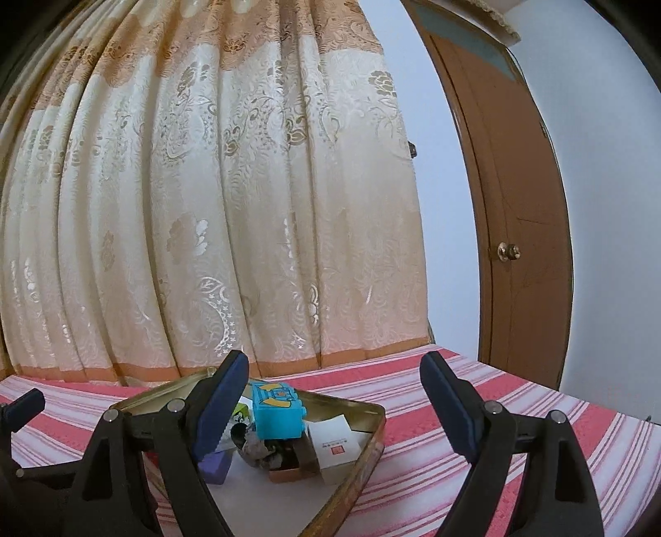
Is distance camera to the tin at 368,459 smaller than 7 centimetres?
Nope.
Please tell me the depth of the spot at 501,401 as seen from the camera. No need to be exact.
27 centimetres.
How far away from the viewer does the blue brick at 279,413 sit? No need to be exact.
19 centimetres.
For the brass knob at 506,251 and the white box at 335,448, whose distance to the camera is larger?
The brass knob.
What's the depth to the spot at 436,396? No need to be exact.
9 centimetres.
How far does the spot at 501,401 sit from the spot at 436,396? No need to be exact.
28 centimetres.
